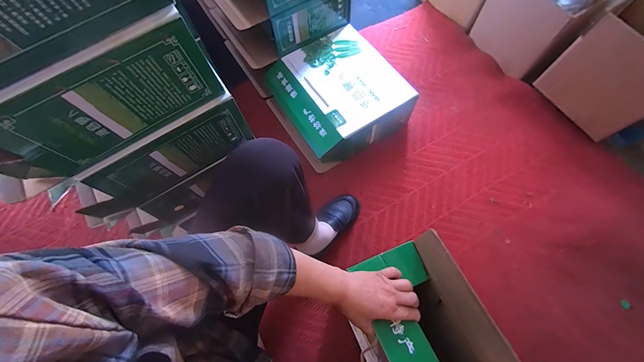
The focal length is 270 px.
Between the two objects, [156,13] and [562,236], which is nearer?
[156,13]

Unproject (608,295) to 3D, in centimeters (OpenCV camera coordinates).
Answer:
(75.6, 30.3, 72.6)

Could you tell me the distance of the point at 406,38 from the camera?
42.74 inches

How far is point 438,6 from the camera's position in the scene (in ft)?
3.613

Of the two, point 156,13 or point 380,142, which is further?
point 380,142

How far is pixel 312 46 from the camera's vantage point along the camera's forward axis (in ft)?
2.876

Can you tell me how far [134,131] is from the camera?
1.347 feet

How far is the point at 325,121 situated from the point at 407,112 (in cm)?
26.9

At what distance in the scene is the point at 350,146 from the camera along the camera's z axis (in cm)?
83.6

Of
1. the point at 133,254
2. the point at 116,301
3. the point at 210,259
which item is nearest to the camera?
the point at 116,301

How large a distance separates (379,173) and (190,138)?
0.560m

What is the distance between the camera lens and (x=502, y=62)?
0.983 meters

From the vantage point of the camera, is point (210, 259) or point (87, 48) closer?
point (210, 259)

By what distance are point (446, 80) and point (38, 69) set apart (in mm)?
1057

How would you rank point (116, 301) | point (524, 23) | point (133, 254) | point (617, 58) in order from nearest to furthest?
point (116, 301) < point (133, 254) < point (617, 58) < point (524, 23)

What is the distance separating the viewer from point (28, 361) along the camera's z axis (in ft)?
0.420

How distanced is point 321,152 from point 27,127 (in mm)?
562

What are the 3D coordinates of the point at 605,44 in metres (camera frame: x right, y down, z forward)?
(0.727, -0.351, 0.706)

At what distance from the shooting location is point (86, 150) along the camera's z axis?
388 mm

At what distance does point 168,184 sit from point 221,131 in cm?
15.6

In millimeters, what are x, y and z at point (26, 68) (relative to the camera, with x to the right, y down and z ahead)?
(-311, -118, 289)

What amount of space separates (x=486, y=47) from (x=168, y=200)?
1.150m

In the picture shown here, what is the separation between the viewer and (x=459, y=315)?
1.496 ft
